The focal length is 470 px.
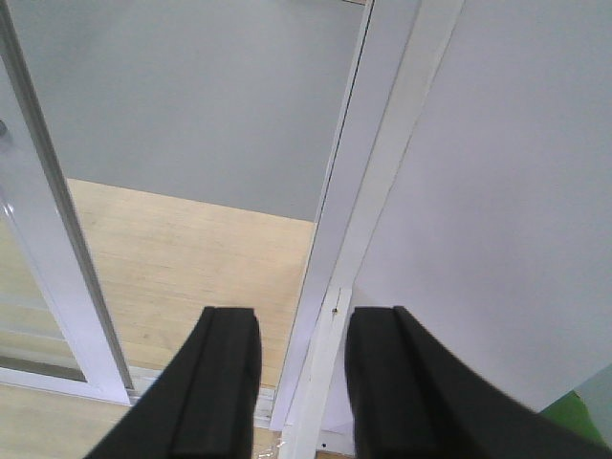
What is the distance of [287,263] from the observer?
131.8cm

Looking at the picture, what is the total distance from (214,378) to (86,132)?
66.49 inches

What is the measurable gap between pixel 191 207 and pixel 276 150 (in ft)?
1.343

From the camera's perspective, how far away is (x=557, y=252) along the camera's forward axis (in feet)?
1.691

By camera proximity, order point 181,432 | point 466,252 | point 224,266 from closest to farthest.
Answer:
point 181,432
point 466,252
point 224,266

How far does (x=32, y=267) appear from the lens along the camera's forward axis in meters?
0.668

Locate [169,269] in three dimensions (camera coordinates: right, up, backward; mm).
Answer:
(-351, -144, -1250)

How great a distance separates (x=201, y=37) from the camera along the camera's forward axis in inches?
81.61

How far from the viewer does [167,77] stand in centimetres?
185.0

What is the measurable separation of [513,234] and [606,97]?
171mm

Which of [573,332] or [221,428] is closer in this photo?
[221,428]

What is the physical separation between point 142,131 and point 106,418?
0.963 metres

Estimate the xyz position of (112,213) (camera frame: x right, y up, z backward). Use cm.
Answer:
(-53.5, 0.2, -134.0)

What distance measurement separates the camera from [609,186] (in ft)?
1.447

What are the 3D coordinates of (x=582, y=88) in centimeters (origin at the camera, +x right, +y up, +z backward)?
(21.8, 9.9, -37.5)

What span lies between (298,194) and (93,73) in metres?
0.941

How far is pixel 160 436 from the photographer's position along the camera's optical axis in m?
0.072

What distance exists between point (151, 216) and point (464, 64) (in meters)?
1.138

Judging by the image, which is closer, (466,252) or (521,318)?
(466,252)

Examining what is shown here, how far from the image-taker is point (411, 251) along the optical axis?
0.542 meters

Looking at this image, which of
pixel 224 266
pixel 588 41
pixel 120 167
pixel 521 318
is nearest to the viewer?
pixel 588 41

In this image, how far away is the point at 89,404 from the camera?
100.4 cm

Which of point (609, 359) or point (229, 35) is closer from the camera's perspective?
point (609, 359)
